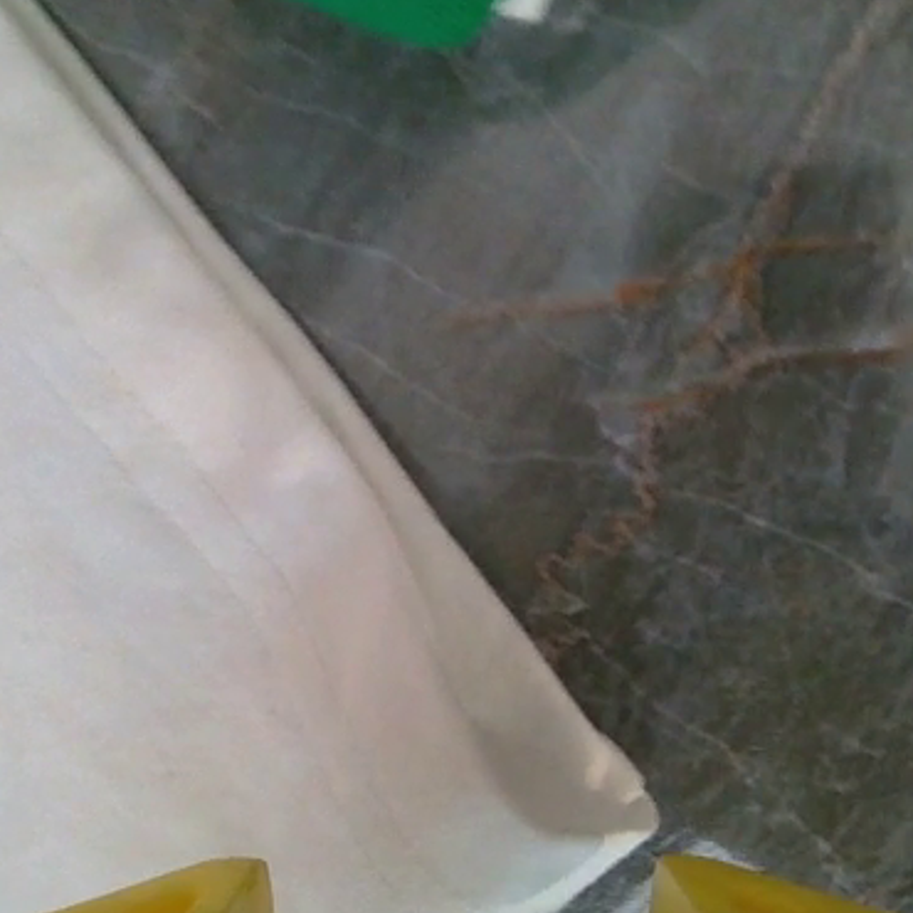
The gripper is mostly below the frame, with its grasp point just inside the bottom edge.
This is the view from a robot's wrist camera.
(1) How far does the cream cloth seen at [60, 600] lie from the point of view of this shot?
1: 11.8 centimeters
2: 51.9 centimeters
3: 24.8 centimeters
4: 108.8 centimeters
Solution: 1
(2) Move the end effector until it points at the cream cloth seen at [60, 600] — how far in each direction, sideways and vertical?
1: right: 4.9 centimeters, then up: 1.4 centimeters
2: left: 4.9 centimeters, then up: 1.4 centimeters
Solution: 2
